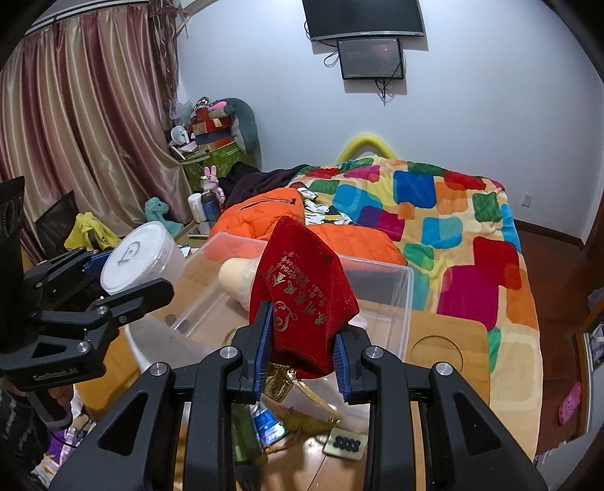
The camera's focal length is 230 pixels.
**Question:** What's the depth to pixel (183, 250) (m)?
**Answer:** 0.84 m.

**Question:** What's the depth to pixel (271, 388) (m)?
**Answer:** 0.11 m.

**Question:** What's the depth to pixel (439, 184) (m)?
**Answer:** 0.62 m.

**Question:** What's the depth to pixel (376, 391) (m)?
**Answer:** 0.06 m.

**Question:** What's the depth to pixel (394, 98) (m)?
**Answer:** 1.17 m.

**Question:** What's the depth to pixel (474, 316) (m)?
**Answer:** 0.35 m.

